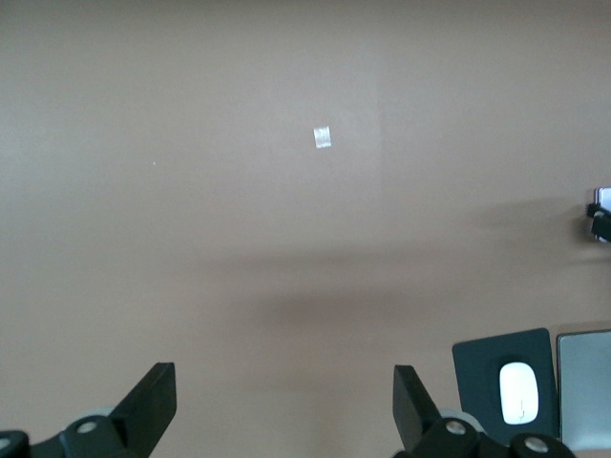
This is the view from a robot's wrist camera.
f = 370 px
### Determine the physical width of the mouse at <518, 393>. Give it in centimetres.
My estimate is 6.1 centimetres.

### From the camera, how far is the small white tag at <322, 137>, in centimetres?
Roughly 58.5 centimetres from the viewpoint.

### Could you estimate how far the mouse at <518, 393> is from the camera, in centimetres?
Maybe 62.0 centimetres.

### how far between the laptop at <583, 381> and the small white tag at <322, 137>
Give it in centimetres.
Close to 59.8 centimetres.

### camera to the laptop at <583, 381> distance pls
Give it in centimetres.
That's 61.9 centimetres.

